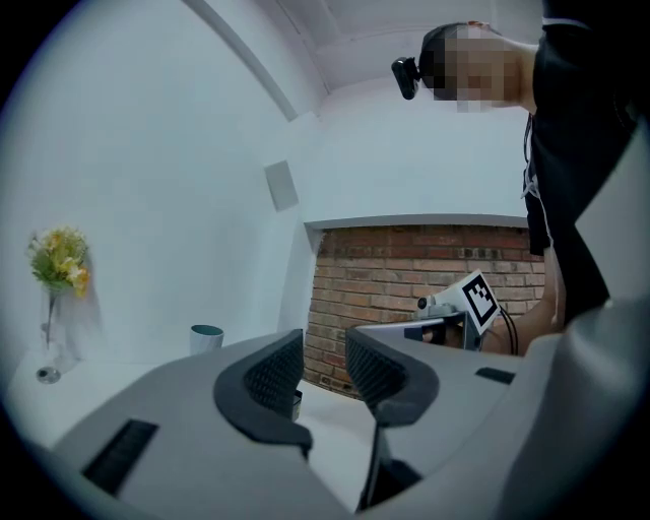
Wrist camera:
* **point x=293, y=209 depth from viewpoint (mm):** 720
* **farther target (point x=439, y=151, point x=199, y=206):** point x=439, y=151
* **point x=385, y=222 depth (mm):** 633
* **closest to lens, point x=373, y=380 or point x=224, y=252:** point x=373, y=380
